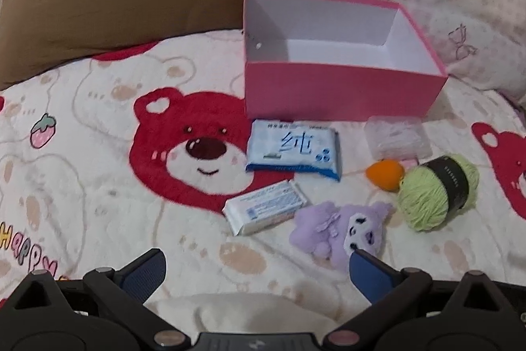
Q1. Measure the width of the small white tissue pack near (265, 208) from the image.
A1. roughly 4.5 cm

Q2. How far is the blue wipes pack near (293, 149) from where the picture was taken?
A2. The camera is 37.6 cm from the blue wipes pack near (293, 149).

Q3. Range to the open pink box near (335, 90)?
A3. I'd estimate 36.5 cm.

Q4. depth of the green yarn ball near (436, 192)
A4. Close to 29.5 cm.

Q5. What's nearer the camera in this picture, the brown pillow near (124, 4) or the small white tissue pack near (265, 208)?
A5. The small white tissue pack is in front.

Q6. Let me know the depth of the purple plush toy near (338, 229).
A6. The camera is 29.7 cm from the purple plush toy near (338, 229).

